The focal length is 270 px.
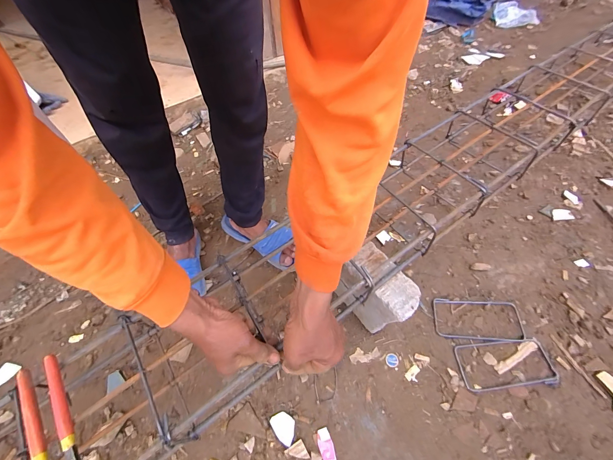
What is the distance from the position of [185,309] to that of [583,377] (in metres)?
0.80

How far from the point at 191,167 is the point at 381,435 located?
94.9 cm

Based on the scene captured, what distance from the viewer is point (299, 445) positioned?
1.725 feet

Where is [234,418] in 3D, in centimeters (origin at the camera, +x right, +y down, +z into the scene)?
(-14.6, 38.2, 55.3)

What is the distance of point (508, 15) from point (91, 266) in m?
2.06

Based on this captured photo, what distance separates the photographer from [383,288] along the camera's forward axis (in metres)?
0.49

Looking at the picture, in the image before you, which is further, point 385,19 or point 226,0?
point 226,0

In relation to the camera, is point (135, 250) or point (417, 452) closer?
point (135, 250)

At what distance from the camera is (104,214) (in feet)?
0.81

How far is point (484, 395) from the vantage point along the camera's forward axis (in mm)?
560

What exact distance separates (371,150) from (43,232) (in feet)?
0.89

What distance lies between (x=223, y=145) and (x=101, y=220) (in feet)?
1.25

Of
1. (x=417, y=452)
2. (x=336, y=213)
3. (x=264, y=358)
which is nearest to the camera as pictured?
(x=336, y=213)

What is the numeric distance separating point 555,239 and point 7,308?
4.825 feet

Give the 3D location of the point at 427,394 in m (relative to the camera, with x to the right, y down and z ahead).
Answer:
(0.252, 0.342, 0.569)

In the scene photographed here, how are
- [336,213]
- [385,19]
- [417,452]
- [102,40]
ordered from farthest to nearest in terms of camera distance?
[417,452]
[102,40]
[336,213]
[385,19]

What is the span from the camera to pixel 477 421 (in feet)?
1.76

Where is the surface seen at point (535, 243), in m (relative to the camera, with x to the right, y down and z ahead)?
(0.633, 0.037, 0.756)

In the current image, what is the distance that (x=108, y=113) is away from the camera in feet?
1.49

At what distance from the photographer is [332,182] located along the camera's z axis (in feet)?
0.79

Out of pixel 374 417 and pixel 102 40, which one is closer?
pixel 102 40

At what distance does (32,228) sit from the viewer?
20.7 cm

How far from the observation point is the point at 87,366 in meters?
0.61
